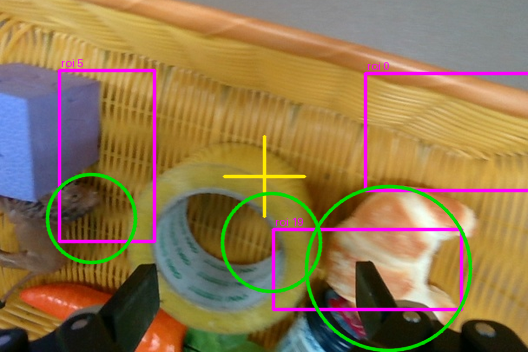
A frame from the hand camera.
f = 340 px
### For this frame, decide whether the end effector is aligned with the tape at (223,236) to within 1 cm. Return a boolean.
False

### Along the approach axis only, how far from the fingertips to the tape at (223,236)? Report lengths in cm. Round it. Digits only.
8

